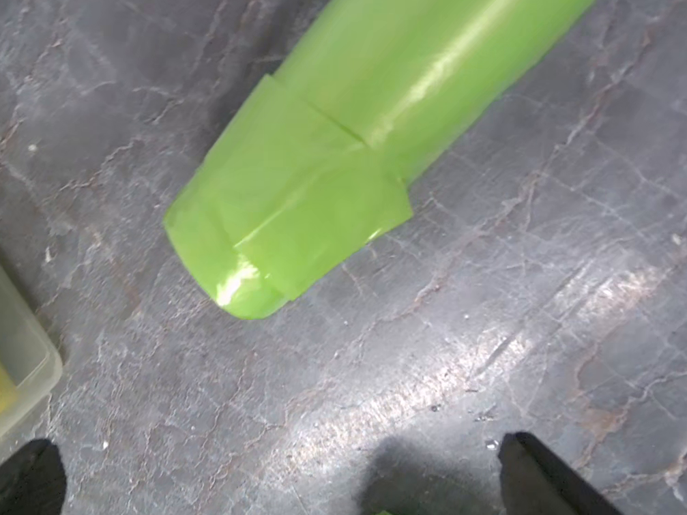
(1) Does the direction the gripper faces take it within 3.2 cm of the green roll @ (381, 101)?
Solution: No
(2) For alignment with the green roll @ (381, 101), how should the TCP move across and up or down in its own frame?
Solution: 2.6 cm to the right, then 5.9 cm up
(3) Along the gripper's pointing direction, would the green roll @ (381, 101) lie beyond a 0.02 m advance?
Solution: Yes
